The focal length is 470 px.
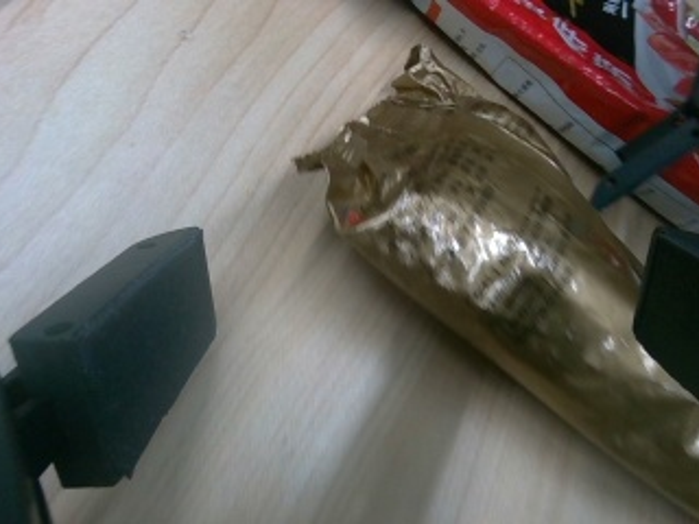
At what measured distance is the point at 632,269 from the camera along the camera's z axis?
11.0cm

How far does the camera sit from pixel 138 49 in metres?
0.13

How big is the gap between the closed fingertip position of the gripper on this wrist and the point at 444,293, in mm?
2

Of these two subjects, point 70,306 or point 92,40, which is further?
point 92,40

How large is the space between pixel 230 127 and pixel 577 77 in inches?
4.71

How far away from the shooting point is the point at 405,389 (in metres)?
0.12

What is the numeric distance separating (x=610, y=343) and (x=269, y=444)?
0.269 ft

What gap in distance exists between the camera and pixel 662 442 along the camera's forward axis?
0.11 m

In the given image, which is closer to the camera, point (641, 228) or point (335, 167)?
point (335, 167)

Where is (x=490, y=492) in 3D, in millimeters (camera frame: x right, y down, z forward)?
(34, 56, 112)

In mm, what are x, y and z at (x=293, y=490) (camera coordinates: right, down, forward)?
(-11, 47, 98)

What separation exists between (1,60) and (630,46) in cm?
20.9

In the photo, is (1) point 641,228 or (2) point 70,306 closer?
(2) point 70,306

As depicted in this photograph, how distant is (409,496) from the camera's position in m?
0.11

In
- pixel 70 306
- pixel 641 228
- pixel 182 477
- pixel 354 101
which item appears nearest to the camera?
pixel 70 306

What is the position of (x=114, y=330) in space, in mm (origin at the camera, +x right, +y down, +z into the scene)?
(-30, 9, 64)

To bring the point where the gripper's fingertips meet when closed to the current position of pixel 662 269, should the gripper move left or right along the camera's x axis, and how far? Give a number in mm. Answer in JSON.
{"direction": "right", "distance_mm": 35}

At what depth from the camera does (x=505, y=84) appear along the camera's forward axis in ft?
0.57

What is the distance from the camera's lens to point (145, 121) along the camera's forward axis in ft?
0.40

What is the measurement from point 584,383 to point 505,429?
2.4cm

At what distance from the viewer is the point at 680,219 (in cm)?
17.3

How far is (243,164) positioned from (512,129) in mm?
71

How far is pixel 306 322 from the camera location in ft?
0.38

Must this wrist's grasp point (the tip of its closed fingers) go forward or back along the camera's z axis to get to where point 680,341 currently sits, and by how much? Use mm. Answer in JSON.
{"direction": "back", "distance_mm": 35}

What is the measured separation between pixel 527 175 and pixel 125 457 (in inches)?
4.14

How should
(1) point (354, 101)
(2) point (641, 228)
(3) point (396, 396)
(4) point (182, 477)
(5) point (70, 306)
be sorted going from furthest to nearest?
(2) point (641, 228) > (1) point (354, 101) > (3) point (396, 396) > (4) point (182, 477) > (5) point (70, 306)

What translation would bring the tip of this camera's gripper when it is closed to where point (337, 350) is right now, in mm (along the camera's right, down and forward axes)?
(-23, 15, 3)
